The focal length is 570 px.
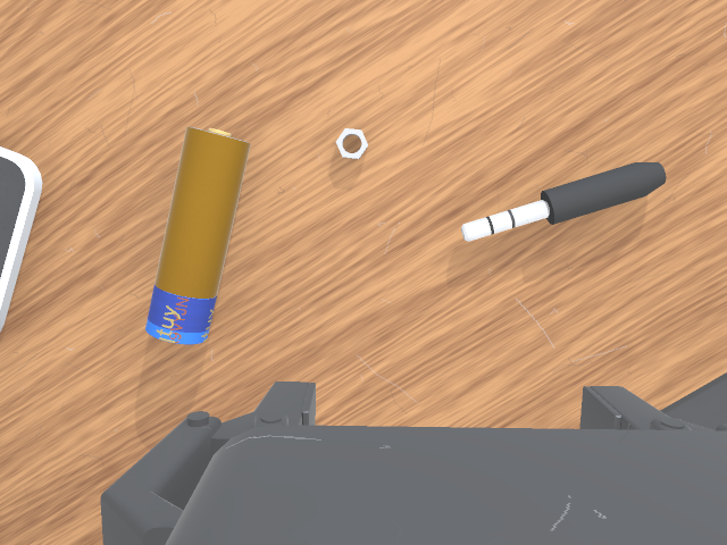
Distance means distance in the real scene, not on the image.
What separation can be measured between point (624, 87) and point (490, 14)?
0.05 m

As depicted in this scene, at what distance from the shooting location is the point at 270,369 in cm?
21.1

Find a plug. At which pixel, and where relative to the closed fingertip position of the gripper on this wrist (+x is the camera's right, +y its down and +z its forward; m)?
(575,199), offset (0.048, -0.060, 0.040)

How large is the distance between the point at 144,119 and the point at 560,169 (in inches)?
5.73

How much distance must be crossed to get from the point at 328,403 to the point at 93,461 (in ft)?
0.31

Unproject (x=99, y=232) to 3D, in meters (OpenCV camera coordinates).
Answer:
(-0.094, -0.014, 0.203)

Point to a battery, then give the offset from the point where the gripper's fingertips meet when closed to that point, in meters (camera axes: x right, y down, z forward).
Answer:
[197, 235], offset (-0.075, -0.047, 0.034)

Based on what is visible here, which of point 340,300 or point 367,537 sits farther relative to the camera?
point 340,300

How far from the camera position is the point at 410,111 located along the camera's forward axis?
196mm

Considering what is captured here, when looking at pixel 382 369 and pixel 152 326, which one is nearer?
pixel 152 326

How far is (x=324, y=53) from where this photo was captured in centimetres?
19.3

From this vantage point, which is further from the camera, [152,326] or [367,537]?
[152,326]

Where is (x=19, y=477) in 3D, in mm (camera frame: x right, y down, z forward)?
(-132, 79, 218)

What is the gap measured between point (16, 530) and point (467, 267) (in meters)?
0.20

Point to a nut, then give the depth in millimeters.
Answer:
(359, 135), 192 millimeters

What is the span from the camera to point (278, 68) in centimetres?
19.4

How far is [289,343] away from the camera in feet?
0.69

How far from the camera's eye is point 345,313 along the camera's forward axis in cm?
20.7

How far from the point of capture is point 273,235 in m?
0.20

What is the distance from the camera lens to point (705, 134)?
19.6 cm
